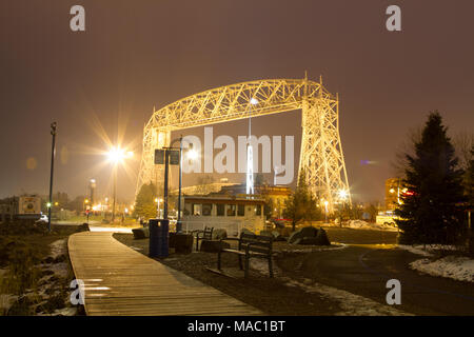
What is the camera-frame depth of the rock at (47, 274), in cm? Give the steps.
Edge pixels: (40, 274), (53, 271)
Real size across the line of sight ≈ 34.9 cm
Size in the image = √((53 − 40)² + (274 − 271)²) = 13 px
Focal length ≈ 430 px
Distance = focal length × real size / size in the image = 430 × 34.9 / 13 = 1154.4 cm
